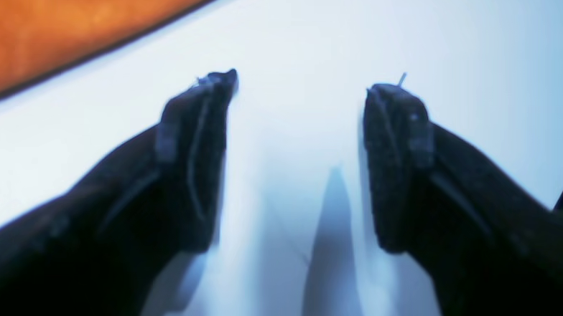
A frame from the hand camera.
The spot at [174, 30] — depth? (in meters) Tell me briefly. From the lens, the spot at [174, 30] is about 0.115 meters away.
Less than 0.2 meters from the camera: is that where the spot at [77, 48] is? Yes.
